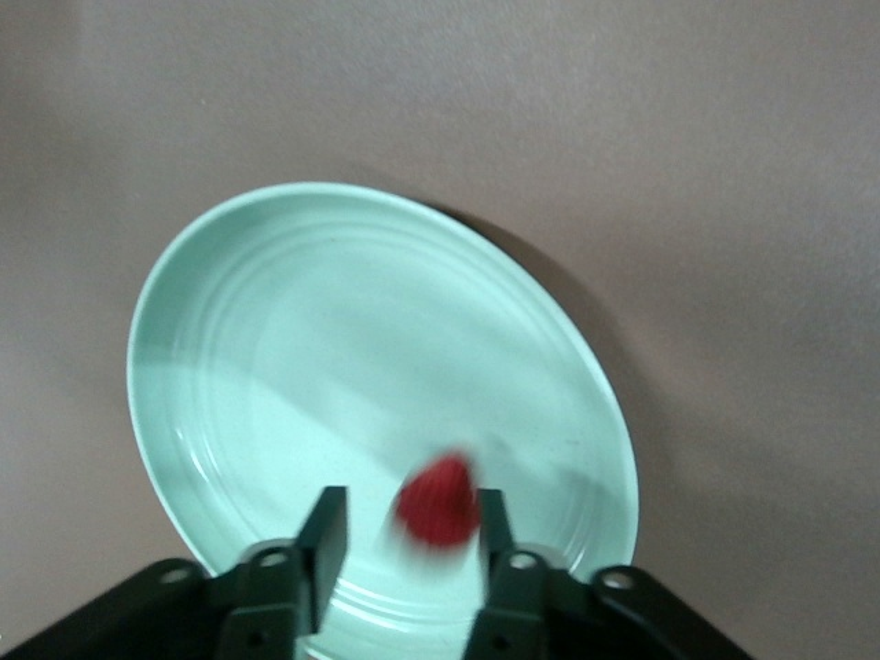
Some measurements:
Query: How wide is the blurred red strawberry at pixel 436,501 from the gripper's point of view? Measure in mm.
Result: 28 mm
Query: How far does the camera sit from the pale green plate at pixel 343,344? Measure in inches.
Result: 7.9 in
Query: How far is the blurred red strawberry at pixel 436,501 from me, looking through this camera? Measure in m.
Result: 0.181 m
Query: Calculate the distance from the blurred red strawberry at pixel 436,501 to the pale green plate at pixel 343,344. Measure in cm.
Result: 6.6 cm
